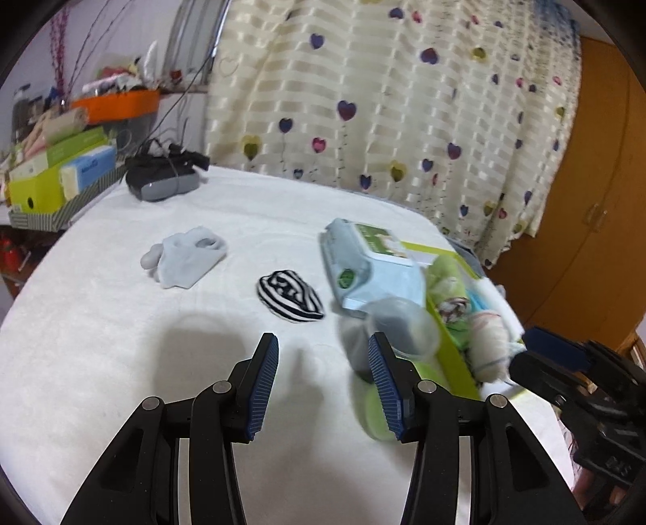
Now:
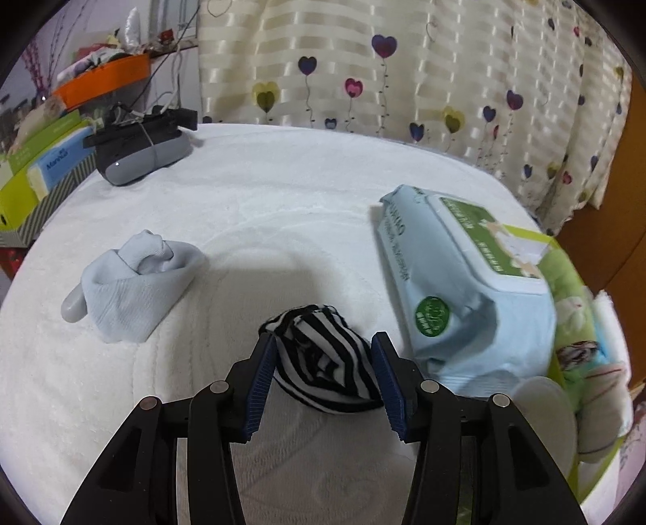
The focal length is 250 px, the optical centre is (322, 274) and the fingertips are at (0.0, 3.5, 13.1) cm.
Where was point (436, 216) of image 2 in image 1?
[350, 232]
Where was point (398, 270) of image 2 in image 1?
[331, 261]
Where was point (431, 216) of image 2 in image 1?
[348, 232]
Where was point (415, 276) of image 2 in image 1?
[339, 260]
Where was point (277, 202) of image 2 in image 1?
[262, 226]
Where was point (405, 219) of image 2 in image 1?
[335, 235]
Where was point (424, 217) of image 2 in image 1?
[345, 233]
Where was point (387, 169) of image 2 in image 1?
[336, 210]
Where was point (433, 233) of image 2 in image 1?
[347, 240]
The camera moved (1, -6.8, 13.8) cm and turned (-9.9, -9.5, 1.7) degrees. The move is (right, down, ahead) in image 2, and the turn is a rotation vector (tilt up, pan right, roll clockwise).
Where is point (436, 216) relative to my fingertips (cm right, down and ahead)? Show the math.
Match in image 1: (350, 232)
Lens distortion: too large to triangulate
Depth by eye ≈ 14.0 cm
Right of the camera ≈ 7.1 cm
Down from the camera ≈ -3.6 cm
From the fingertips = (right, down, depth) − fingertips = (7.1, -3.6, 14.0) − (0.0, 3.5, 13.1) = (7.1, -7.1, 0.9) cm
Between the fingers? no
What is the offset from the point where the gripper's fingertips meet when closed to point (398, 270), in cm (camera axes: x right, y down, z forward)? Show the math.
Match in image 1: (331, 261)
Lens distortion: small
Corrected for the turn = (331, 261) rotated by (9.9, 9.5, -1.7) degrees = (373, 215)
Shift in y = 215 − 270 = -55 px
Pixels from centre = 215 − 274 = -59 px
Depth = (focal length × move down − pixels from centre × move ahead) / shift = (250 × (-6.8) − (-59) × 13.8) / (-55) = (-1700 − (-814.2)) / (-55) = -885.8 / (-55) = 16.1 cm
Right of the camera ≈ 5.1 cm
Down from the camera ≈ -0.3 cm
From the fingertips = (right, down, depth) − fingertips = (5.1, -0.3, 16.1) − (0.0, 3.5, 13.1) = (5.1, -3.8, 3.0) cm
Between the fingers? no
